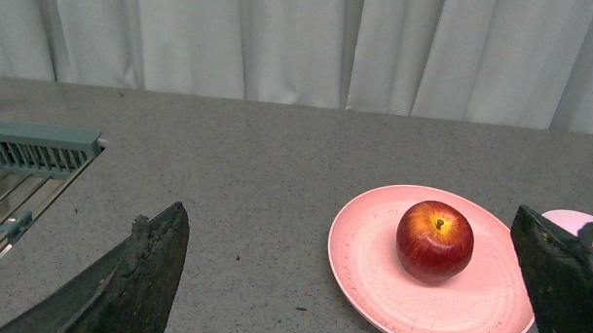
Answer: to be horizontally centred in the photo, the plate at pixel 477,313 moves left.
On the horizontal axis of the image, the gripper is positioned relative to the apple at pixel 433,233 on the left.
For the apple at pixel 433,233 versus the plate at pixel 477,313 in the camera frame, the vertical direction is up.
